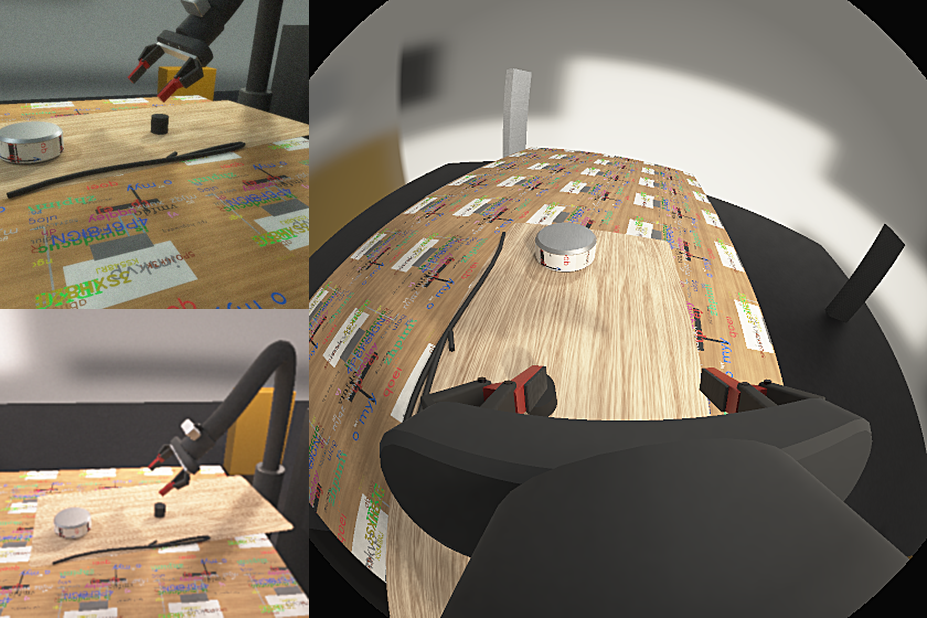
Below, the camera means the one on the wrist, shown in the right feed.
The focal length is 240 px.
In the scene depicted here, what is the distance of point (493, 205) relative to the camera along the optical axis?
0.426 meters

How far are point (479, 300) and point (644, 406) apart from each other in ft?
0.715

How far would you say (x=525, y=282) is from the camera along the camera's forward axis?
0.285 meters

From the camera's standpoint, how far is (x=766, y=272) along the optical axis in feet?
7.685

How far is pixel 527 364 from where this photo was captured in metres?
0.211

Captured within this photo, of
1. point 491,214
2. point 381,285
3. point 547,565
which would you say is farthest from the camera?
point 491,214

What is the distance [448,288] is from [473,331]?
89 millimetres

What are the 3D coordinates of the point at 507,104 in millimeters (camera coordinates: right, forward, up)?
(-720, 1032, 1330)

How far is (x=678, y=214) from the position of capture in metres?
0.522

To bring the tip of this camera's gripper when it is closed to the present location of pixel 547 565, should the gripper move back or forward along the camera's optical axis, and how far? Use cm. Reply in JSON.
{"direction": "back", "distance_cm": 13.8}

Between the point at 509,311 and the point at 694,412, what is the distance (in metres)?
0.221

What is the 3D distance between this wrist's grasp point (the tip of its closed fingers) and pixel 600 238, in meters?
0.289

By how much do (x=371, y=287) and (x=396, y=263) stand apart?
0.060 m

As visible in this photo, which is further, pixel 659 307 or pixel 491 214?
pixel 491 214

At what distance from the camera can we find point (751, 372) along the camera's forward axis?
0.245 m

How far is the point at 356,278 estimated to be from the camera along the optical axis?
22.8 centimetres

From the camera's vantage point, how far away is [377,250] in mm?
280

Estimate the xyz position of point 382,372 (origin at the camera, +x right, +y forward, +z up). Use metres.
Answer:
(-0.250, 0.159, -0.067)

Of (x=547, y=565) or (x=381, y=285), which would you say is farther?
(x=381, y=285)

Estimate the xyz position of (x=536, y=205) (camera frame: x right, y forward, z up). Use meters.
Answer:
(-0.169, 0.442, 0.212)

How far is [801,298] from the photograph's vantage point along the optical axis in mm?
2144

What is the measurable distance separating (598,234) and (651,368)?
0.829ft

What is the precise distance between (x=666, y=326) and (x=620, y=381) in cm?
9.2

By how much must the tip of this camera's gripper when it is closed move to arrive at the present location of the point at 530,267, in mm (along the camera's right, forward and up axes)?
(-121, 157, 102)

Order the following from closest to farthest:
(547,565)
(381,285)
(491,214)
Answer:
(547,565) → (381,285) → (491,214)

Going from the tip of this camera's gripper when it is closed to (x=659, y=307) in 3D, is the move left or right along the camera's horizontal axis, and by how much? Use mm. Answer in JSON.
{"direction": "right", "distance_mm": 46}
